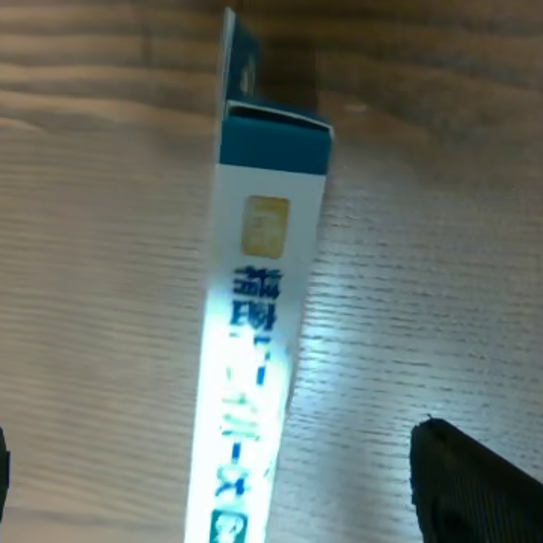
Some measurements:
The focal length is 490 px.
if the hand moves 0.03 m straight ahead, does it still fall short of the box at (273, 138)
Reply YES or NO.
NO
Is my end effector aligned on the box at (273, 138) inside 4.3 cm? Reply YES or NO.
NO
